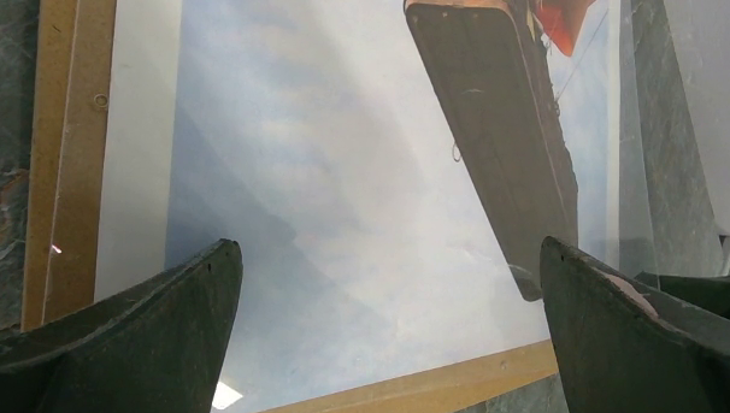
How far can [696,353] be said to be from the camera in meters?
0.071

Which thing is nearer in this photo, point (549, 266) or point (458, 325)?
point (549, 266)

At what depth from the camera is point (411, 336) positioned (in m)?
0.209

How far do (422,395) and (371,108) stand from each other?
118 mm

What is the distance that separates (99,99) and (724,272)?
22.81 inches

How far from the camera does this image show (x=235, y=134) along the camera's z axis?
157mm

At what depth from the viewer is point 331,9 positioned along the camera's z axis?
17.8cm

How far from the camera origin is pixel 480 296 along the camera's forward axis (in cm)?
23.7

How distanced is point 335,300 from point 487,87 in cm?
12.4

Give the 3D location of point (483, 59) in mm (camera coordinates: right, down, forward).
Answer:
(55, -68, 236)

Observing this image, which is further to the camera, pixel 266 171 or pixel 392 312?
pixel 392 312

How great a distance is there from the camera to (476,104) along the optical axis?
23.3cm

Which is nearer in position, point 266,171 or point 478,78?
point 266,171

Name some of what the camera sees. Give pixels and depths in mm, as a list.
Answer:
- brown backing board (68, 137): 130 mm

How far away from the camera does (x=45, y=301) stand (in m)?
0.128

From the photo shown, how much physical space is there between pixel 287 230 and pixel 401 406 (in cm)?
8.9

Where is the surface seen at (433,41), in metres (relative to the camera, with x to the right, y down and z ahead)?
(0.028, -0.069, 0.213)

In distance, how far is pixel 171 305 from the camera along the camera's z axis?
0.107 meters
